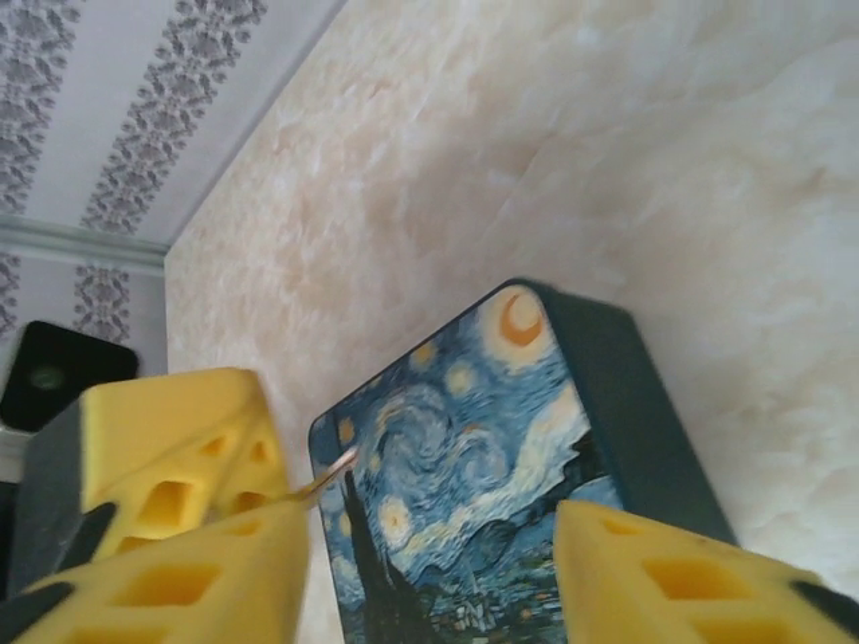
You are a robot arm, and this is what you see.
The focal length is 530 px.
Input: Which direction and how far sideways to align the fingertips with the box lid at (x=483, y=470)? (Unit: centimetres)
Output: Right by 2.1 cm.
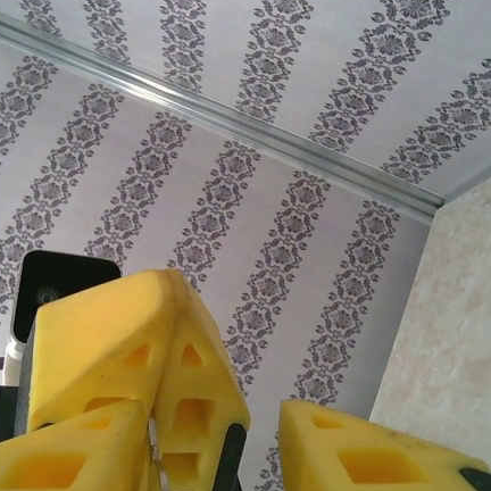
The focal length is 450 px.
Input: Which direction and how far sideways to align the fingertips with the key at (x=155, y=477)? (Unit: centimetres)
Output: Left by 1.3 cm.
